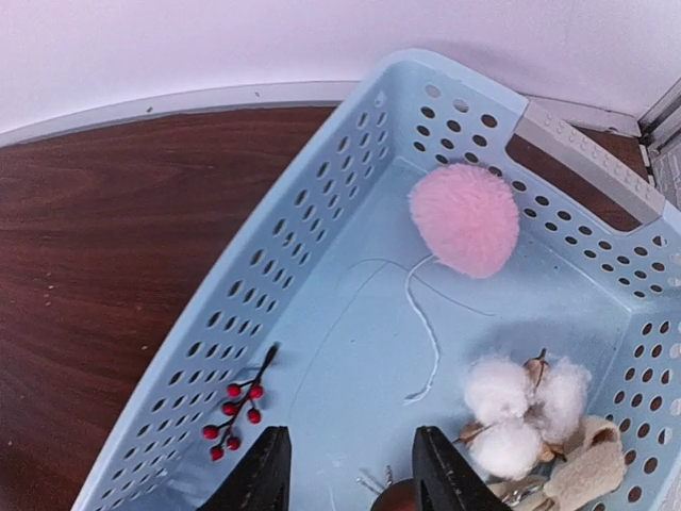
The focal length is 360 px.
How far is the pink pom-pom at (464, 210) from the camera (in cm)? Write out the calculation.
Real size: about 5.8 cm
Endpoints: (443, 167), (496, 272)
Size in the image = sqrt((496 - 443)^2 + (272 - 167)^2) = 118 px
Distance = focal length * real size / size in the image = 360 * 5.8 / 118 = 17.7 cm
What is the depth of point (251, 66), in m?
0.244
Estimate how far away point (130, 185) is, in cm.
23.3
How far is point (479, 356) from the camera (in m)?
0.186
